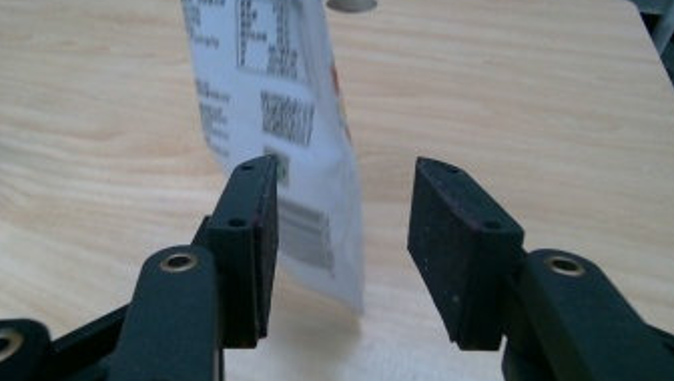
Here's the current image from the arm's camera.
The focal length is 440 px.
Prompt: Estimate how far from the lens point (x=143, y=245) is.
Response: 7.8 inches

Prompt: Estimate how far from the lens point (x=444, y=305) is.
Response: 3.5 inches

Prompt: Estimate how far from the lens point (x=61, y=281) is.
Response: 7.2 inches

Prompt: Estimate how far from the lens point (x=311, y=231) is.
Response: 5.9 inches

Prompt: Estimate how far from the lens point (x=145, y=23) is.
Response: 15.3 inches

